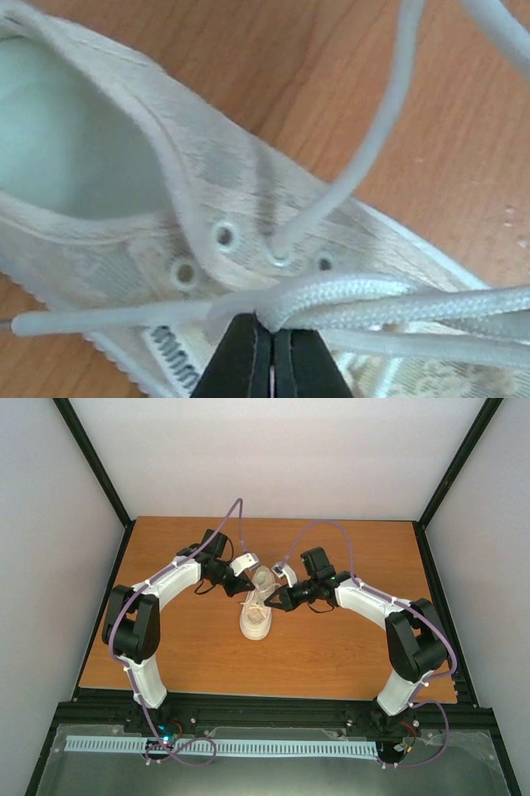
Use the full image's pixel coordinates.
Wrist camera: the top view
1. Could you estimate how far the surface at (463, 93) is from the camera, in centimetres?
24.3 centimetres
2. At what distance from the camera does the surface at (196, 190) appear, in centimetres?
13.8 centimetres
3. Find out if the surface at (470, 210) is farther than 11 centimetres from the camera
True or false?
true
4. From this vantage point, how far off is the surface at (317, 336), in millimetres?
82 millimetres
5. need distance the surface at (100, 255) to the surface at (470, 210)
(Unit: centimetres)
15.9 centimetres
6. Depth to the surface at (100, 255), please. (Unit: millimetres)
136 millimetres
